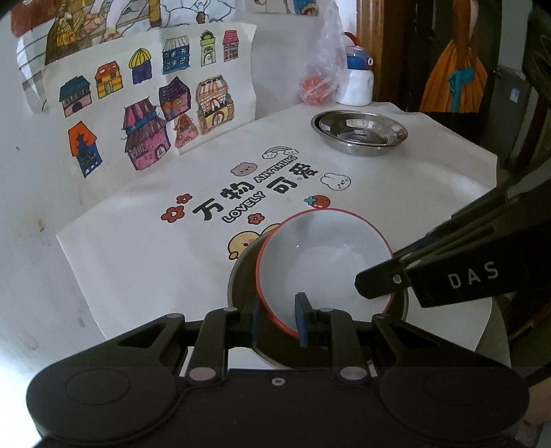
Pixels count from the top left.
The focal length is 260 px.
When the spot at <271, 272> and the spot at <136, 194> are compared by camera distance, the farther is the spot at <136, 194>.
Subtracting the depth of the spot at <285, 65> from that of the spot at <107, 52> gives -0.271 metres.
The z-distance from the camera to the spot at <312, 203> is 0.311 metres.
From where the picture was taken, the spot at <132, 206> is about 0.321 metres away.
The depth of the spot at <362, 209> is 0.301 metres.
